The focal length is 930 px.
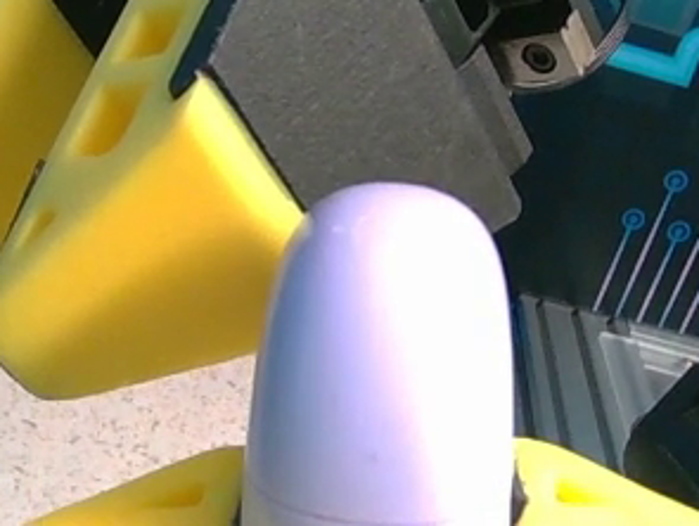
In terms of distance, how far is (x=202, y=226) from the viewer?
99mm

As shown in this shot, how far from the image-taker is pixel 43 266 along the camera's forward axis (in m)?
0.10

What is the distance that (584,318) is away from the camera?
0.73 metres

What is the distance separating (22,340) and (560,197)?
630 mm

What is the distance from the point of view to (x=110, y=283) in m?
0.10

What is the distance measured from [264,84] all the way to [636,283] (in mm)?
674

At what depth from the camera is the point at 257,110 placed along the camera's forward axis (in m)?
0.10

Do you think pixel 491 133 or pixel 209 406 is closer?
pixel 491 133

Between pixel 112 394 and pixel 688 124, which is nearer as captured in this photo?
pixel 112 394

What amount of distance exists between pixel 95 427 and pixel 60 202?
0.43 metres

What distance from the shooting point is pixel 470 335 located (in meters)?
0.07

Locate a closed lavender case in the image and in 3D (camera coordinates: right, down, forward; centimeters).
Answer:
(382, 427), at (0.2, 1.1, 6.4)

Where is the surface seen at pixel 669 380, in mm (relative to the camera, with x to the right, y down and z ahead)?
(233, 84, 679)

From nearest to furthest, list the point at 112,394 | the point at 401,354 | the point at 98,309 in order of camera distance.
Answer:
1. the point at 401,354
2. the point at 98,309
3. the point at 112,394

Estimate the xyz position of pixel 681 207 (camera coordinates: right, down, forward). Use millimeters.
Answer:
(251, -43, 694)

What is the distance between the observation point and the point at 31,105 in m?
0.15

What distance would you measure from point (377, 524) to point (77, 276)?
0.168 ft

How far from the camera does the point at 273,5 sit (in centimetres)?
9.8
